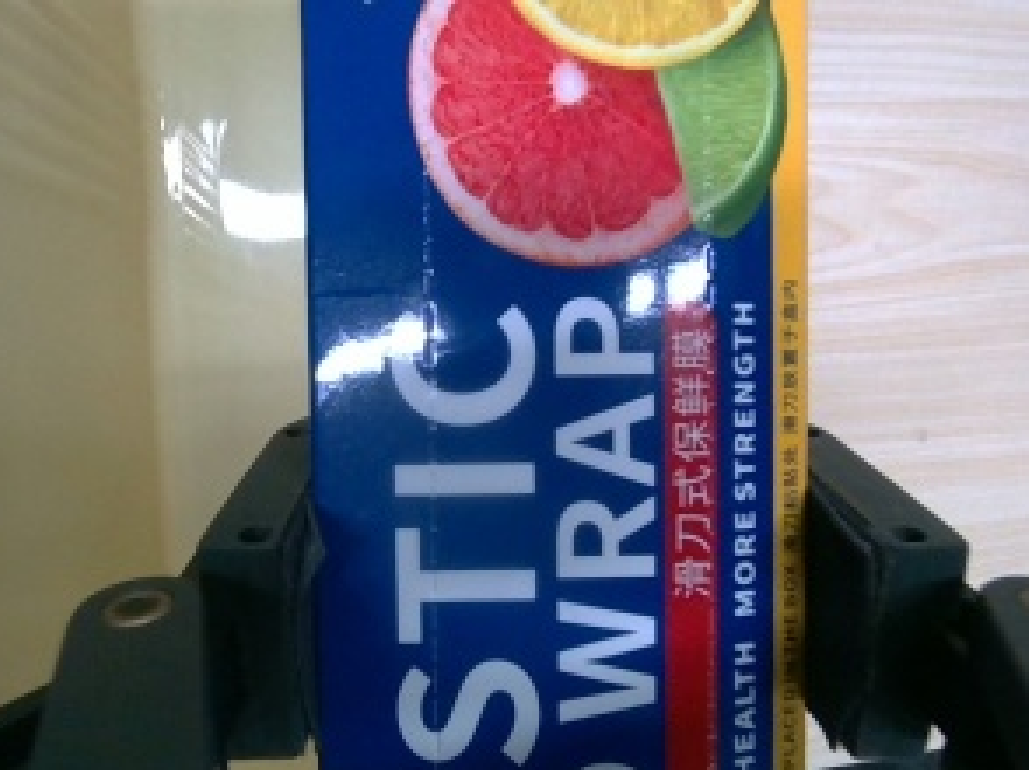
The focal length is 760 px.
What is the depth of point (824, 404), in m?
0.32
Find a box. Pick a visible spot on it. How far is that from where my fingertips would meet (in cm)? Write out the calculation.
Where the fingertips would meet: pixel (534, 470), depth ≈ 11.4 cm
Box: pixel (558, 201), depth ≈ 8.2 cm
Ahead = object depth − fingertip depth = 8.2 − 11.4 = -3.2 cm
Right of the fingertips ≈ 0.0 cm
Down from the fingertips ≈ -3.1 cm
Total distance = √(ahead² + right² + down²) = √((-3.2)² + 0.0² + (-3.1)²) = 4.5 cm
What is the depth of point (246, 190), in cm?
27.0
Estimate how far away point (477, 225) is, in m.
0.08
